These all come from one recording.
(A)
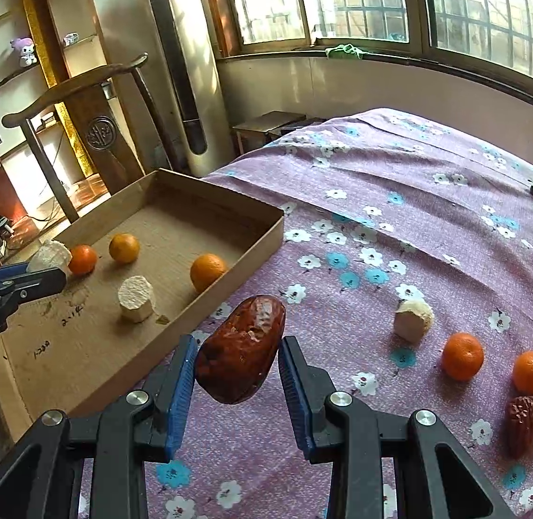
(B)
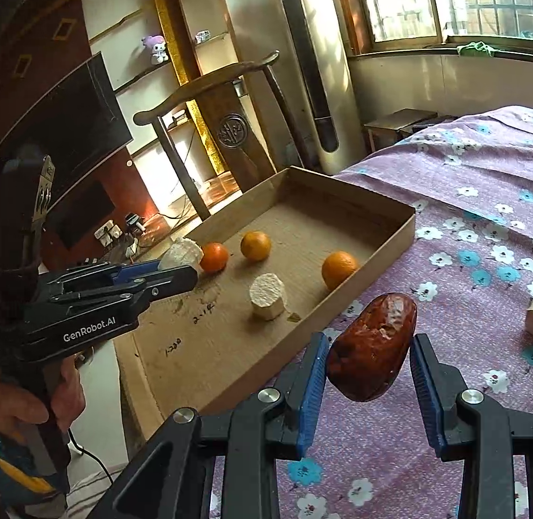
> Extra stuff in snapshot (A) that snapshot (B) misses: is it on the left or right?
right
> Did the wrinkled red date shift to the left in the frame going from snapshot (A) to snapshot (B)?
no
